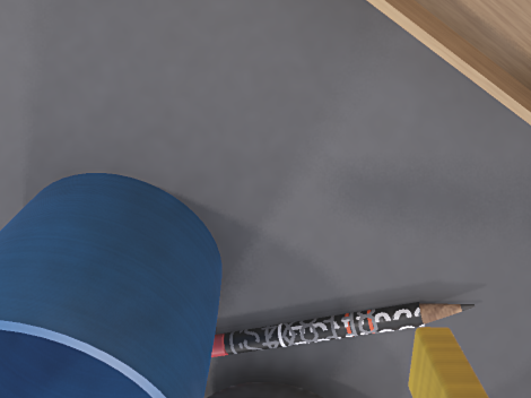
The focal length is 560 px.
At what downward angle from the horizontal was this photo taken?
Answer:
53 degrees.
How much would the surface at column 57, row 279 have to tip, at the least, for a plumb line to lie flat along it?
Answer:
1 degree.
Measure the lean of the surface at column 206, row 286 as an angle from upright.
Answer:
4 degrees.
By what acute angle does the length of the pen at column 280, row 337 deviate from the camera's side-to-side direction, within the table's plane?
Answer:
21 degrees.
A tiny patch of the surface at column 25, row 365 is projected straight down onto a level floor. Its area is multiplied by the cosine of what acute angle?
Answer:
87 degrees.
